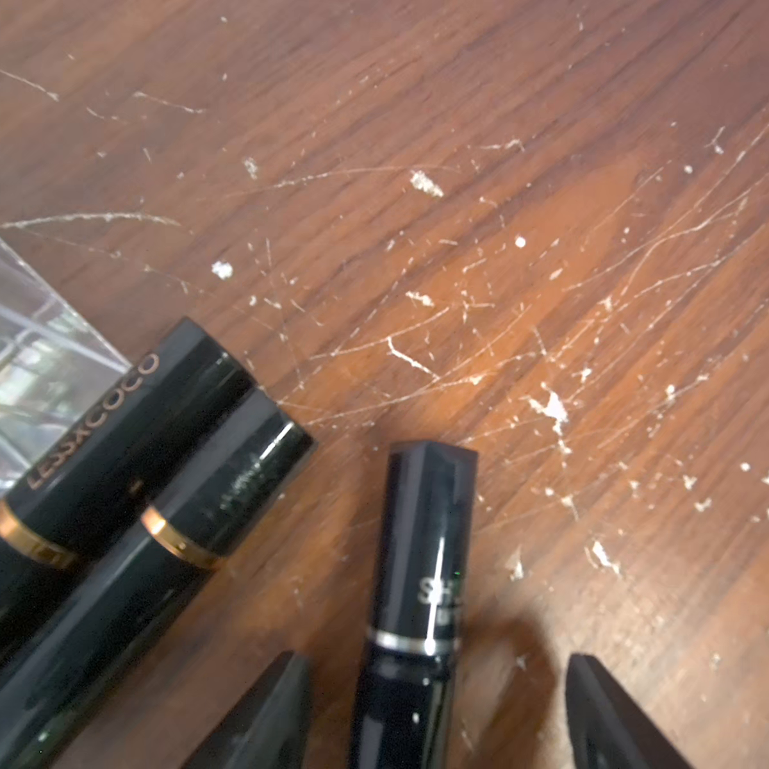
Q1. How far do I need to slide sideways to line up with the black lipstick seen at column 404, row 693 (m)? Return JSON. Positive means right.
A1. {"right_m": -0.006}

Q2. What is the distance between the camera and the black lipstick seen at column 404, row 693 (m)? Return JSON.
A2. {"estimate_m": 0.083}

